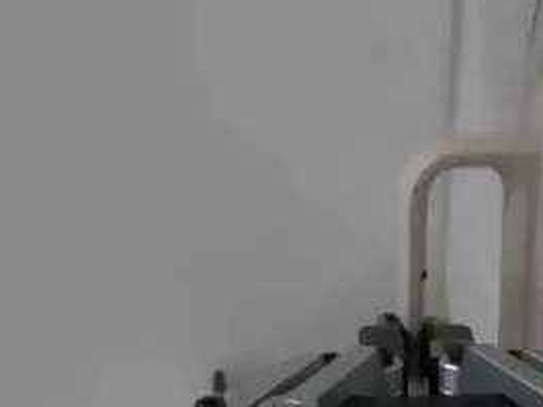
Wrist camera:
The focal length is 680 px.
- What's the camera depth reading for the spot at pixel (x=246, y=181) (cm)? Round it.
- Approximately 61cm.
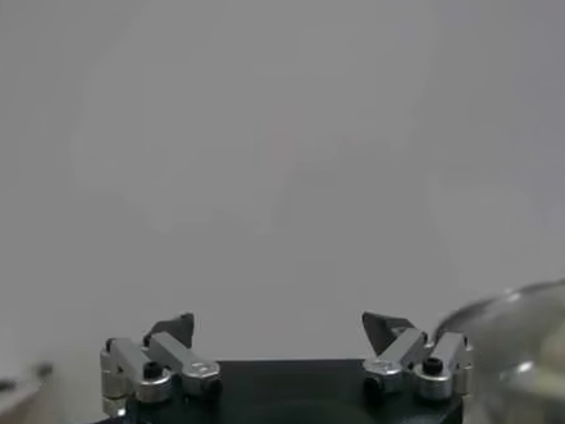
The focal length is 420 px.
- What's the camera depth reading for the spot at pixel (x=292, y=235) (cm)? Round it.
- Approximately 61cm.
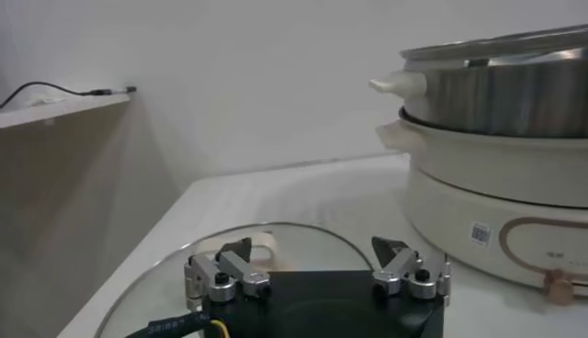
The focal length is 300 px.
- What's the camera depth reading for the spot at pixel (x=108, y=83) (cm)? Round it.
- Approximately 63cm.
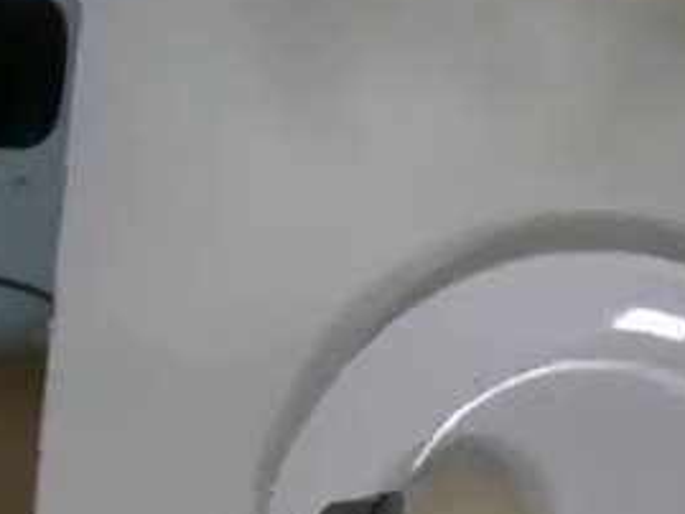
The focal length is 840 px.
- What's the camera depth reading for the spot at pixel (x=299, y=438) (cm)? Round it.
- Approximately 38cm.
